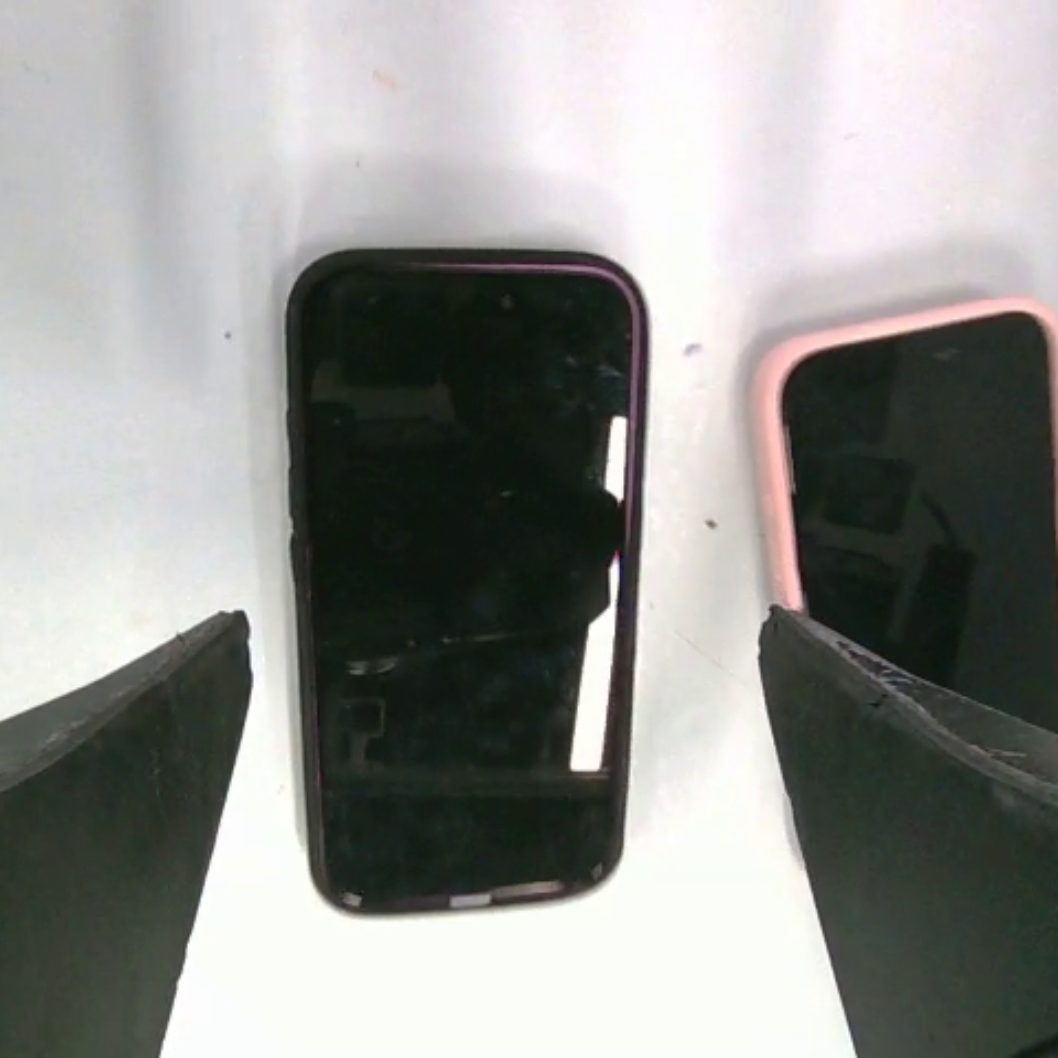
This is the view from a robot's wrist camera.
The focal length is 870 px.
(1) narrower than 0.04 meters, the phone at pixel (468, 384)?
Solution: nope
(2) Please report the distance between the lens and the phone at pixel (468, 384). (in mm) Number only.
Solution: 177
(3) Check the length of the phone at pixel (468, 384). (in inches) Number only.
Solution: 5.7
